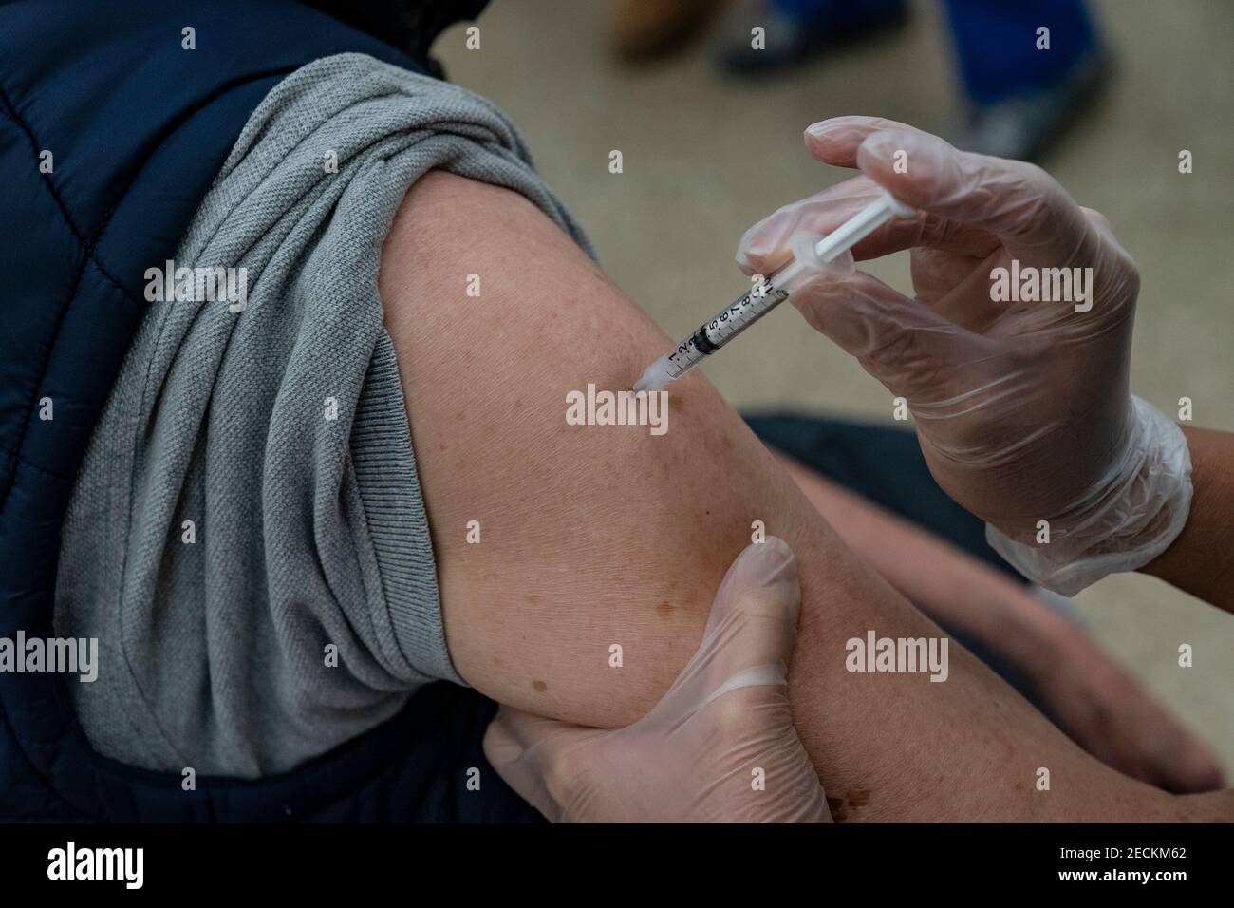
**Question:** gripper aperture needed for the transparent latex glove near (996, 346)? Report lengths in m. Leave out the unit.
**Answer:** 0.084

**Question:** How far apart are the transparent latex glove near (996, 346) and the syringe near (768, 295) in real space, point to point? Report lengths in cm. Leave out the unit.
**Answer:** 7.6

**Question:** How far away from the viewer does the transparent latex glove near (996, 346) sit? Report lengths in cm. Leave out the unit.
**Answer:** 49.7

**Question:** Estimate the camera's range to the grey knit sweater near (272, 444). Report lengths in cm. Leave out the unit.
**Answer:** 46.6

